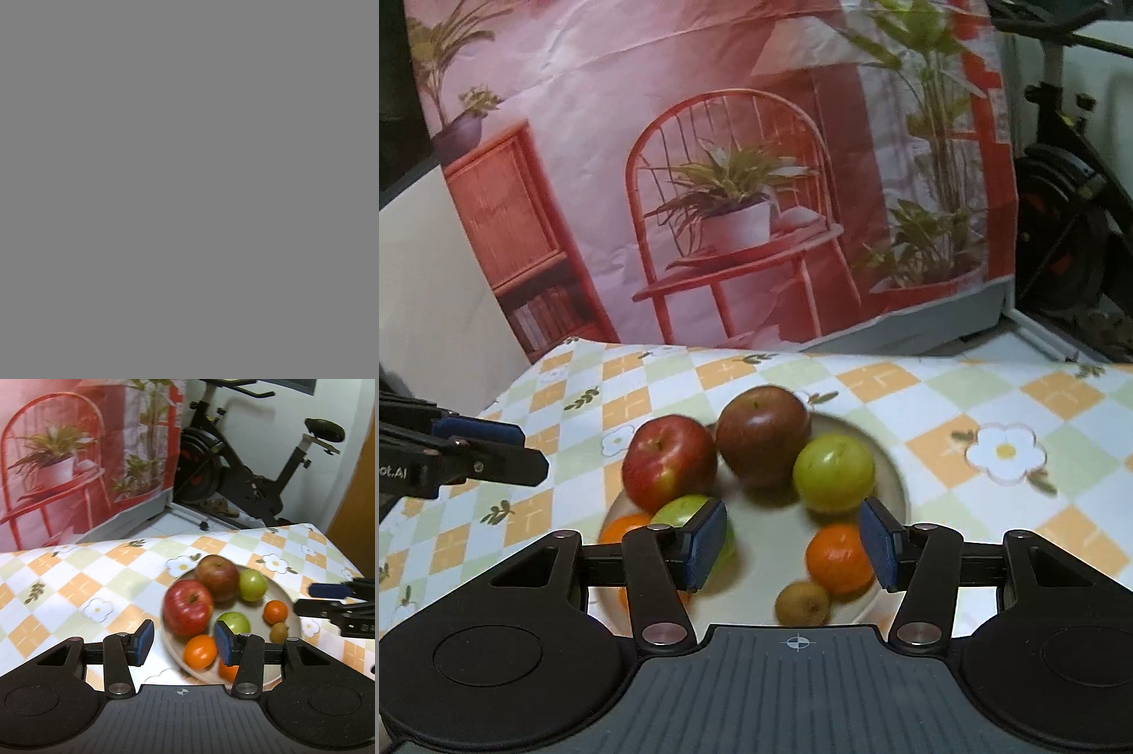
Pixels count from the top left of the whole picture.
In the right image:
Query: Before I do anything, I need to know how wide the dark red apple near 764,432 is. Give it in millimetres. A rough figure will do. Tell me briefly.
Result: 57mm
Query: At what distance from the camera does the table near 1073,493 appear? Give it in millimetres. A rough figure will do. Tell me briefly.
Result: It's roughly 223mm from the lens.
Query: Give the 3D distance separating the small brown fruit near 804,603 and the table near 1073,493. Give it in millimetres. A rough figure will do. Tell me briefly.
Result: Best guess: 175mm.
